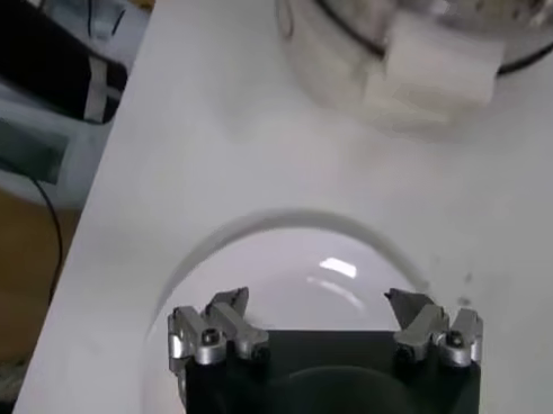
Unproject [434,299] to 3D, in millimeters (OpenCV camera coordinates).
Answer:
(185, 109, 419)

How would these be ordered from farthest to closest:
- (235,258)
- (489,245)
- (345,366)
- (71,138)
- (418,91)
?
(71,138), (489,245), (235,258), (418,91), (345,366)

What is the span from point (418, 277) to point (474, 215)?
0.106 metres

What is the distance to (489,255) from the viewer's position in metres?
0.429

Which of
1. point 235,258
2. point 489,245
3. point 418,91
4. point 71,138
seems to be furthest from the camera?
point 71,138

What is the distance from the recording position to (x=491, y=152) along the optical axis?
1.468 feet

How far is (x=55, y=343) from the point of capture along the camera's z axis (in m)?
0.390

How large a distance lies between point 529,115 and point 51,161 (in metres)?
0.997

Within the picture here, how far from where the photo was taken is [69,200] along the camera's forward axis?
0.931 metres

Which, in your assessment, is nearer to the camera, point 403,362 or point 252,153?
point 403,362

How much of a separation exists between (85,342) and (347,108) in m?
0.381

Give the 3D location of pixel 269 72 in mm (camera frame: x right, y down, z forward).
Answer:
(-7, -162, 447)

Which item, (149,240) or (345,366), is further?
(149,240)

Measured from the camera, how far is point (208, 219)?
41.8 cm

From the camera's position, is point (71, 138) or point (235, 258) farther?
point (71, 138)

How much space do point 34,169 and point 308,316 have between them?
83.9cm

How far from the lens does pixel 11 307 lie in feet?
3.574

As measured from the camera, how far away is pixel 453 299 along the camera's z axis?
1.377ft

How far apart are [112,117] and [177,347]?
90.1 cm

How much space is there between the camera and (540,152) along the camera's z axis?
0.451 m

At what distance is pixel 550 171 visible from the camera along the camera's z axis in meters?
0.448

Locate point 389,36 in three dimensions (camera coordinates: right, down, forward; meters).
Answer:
(0.078, -0.118, 0.251)

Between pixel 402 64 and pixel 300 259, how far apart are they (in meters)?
0.229
